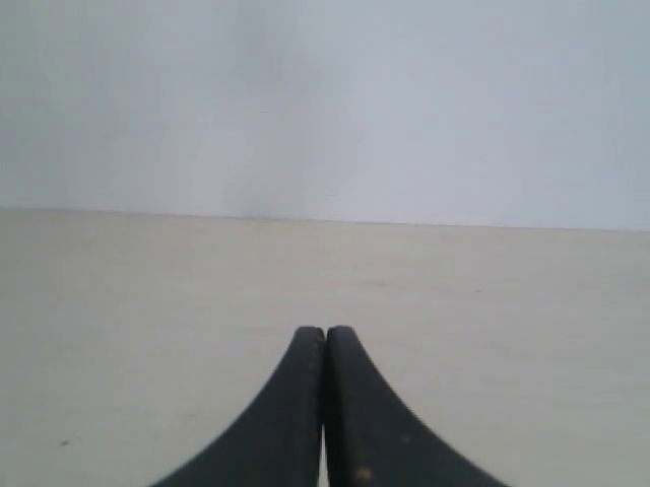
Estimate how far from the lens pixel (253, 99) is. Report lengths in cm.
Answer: 64.7 centimetres
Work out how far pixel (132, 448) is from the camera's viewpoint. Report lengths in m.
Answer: 0.431 metres
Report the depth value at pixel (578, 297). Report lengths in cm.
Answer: 57.4 centimetres
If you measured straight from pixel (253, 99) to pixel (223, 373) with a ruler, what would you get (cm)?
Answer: 34.3 centimetres
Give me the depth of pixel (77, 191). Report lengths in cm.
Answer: 77.6 centimetres
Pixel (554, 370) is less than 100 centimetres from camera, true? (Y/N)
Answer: Y
